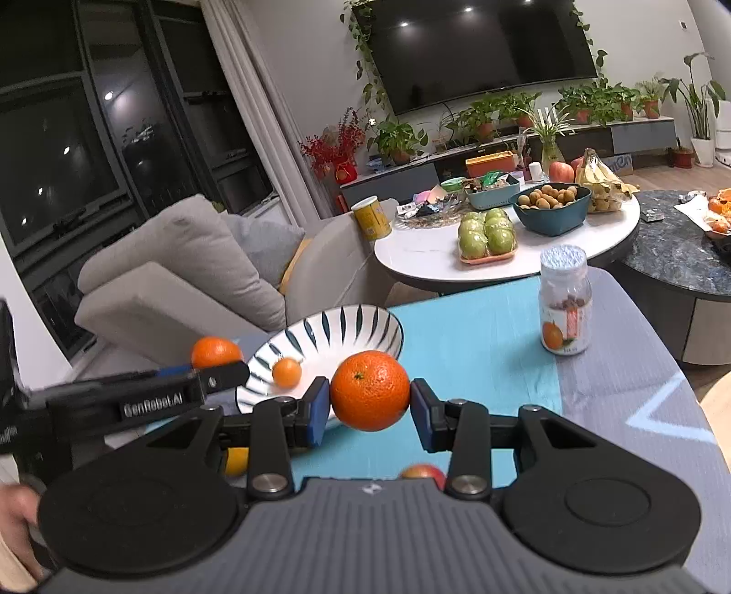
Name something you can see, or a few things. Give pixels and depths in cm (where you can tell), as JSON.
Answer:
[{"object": "apple", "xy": [422, 473]}, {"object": "bowl", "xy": [347, 327], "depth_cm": 38.9}, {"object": "capped bottle", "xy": [564, 307], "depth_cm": 23.3}, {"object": "yellow fruit", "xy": [237, 461], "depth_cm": 24.9}]

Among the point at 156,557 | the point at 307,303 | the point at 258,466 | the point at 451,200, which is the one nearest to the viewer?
the point at 156,557

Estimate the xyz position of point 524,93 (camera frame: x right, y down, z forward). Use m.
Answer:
(1.081, -1.469, 1.871)

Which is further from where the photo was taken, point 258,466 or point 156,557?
point 258,466

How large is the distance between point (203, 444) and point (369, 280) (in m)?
1.036

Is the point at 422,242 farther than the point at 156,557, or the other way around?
the point at 422,242

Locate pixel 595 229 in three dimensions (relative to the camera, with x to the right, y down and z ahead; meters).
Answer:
(0.501, -0.164, 0.619)

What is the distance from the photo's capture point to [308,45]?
1.968 meters

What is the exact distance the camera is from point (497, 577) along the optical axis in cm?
3.2

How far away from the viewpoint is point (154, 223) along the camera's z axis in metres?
0.561

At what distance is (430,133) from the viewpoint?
2.216 meters

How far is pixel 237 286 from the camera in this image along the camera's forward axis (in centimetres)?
65.4

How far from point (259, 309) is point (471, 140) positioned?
79.73 inches

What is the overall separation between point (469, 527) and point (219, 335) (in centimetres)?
66.5

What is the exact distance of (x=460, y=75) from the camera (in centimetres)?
193.5

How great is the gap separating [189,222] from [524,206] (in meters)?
0.691

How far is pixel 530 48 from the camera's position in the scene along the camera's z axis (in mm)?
1703

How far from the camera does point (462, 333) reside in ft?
1.098
